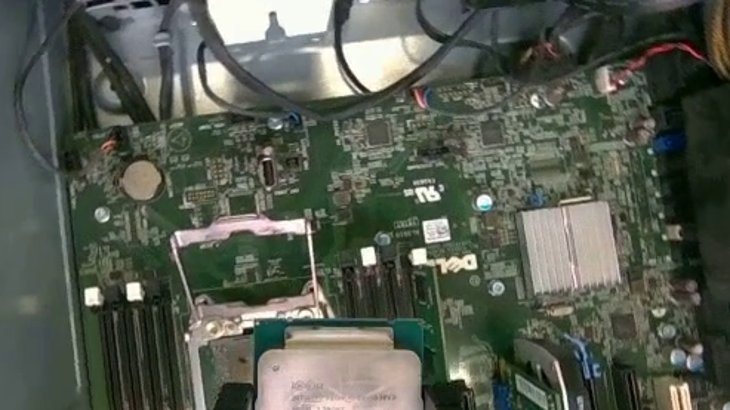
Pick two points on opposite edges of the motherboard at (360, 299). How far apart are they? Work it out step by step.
Physical size ≈ 29.9 cm
Opposite edges: (83, 307), (694, 290)
Size in pixels = √((694 − 83)² + (307 − 290)²) = 611 px
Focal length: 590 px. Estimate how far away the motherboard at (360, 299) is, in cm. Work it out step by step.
Depth = focal length × physical size ÷ size in pixels = 590 × 29.9 ÷ 611 = 28.9 cm
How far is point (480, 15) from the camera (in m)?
0.285
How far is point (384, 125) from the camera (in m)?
0.302
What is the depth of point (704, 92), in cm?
26.0
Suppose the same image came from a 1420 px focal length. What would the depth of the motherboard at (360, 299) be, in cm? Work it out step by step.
Depth = focal length × physical size ÷ size in pixels = 1420 × 29.9 ÷ 611 = 69.5 cm
